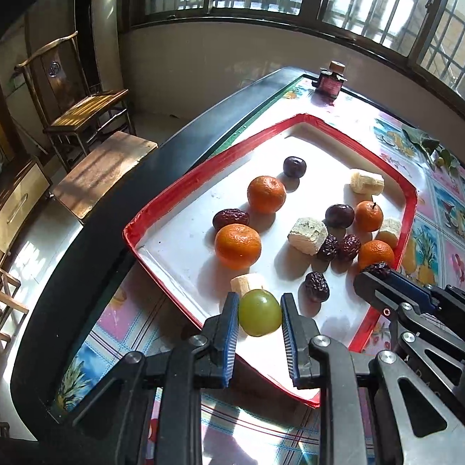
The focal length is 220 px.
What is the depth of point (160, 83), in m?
1.153
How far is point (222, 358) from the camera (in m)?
0.070
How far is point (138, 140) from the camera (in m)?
0.625
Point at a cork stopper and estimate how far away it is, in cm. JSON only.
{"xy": [336, 67], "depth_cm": 33.9}
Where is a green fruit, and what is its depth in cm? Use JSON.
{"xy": [259, 309], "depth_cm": 10.2}
